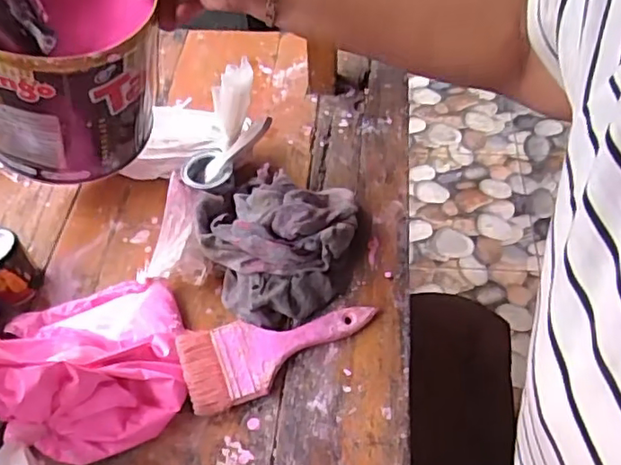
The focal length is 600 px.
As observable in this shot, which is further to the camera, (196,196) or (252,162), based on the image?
(252,162)

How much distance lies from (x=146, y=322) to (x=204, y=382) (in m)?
0.081

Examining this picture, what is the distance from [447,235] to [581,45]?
1.163 metres

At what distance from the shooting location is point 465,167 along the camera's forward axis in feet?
5.178

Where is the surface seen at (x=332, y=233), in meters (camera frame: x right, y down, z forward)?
(0.021, 0.001, 0.580)

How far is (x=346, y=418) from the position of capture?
0.528m

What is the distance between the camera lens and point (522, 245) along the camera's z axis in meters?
1.421

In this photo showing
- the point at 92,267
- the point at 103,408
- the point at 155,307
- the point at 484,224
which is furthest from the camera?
the point at 484,224

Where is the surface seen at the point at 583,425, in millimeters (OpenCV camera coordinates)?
(123, 87, 271)

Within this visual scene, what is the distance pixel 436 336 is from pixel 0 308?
1.997 feet

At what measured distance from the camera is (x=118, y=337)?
549mm

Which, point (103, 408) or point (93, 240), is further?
point (93, 240)

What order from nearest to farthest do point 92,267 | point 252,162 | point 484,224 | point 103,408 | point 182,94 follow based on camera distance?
point 103,408 → point 92,267 → point 252,162 → point 182,94 → point 484,224

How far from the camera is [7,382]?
46.0 cm

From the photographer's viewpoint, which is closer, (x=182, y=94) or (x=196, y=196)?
(x=196, y=196)

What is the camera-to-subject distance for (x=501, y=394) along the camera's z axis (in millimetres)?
917

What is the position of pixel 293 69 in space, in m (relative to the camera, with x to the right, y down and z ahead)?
(-0.023, -0.218, 0.800)

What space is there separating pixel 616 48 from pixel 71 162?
38.8 centimetres

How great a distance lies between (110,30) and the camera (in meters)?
0.485

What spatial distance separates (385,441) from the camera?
51.7 cm

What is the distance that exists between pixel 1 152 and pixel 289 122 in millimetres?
363

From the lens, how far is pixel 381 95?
30.08 inches

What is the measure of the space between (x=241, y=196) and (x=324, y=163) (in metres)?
0.136
